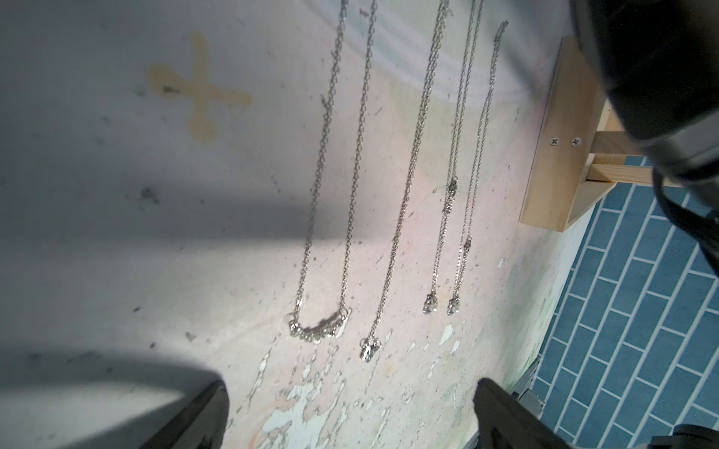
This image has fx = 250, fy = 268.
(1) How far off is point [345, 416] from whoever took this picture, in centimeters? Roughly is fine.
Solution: 16 centimeters
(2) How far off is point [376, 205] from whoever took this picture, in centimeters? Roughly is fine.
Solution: 12 centimeters
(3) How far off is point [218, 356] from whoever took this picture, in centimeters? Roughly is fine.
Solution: 9 centimeters
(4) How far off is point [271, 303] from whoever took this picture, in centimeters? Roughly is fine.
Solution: 10 centimeters
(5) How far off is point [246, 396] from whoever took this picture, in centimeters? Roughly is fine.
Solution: 11 centimeters
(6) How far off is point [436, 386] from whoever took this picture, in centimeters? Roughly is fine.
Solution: 25 centimeters
